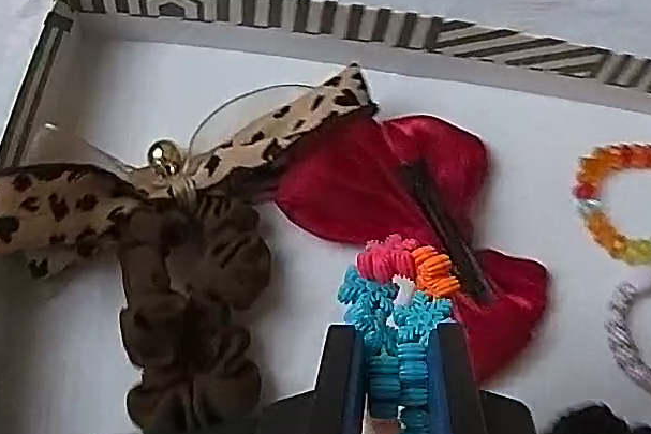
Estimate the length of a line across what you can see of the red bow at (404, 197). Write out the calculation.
Actual size ~ 9.9 cm
Endpoints: (329, 131), (541, 316)
Size in the image = sqrt((541 - 329)**2 + (316 - 131)**2) = 281 px
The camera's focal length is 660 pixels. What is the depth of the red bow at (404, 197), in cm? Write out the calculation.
Distance = focal length * actual size / size in the image = 660 * 9.9 / 281 = 23.3 cm
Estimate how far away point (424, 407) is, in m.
0.120
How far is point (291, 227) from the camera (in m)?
0.232
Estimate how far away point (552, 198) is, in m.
0.259
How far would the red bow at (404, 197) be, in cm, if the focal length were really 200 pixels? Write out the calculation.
Distance = focal length * actual size / size in the image = 200 * 9.9 / 281 = 7.0 cm
